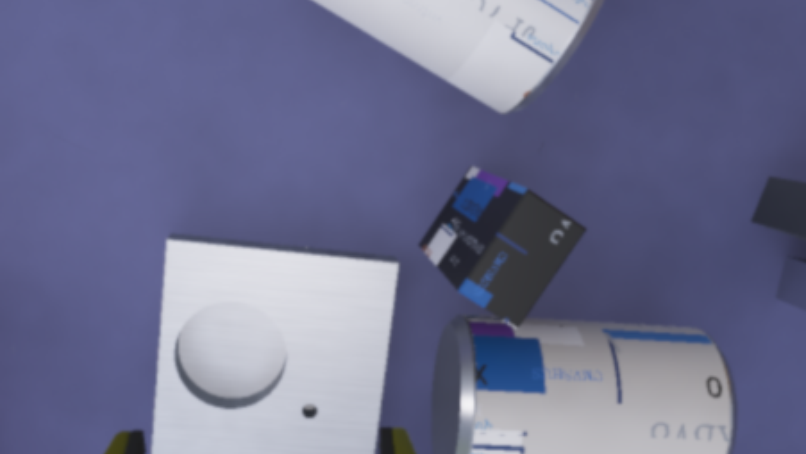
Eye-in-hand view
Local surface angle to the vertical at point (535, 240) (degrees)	90
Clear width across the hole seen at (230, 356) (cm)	5
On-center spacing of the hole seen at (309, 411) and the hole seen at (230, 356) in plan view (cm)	4
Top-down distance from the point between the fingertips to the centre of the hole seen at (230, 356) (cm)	7
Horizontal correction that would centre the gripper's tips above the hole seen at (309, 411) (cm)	9
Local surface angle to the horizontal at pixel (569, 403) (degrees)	22
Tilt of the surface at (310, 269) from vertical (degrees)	90
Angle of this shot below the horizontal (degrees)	79
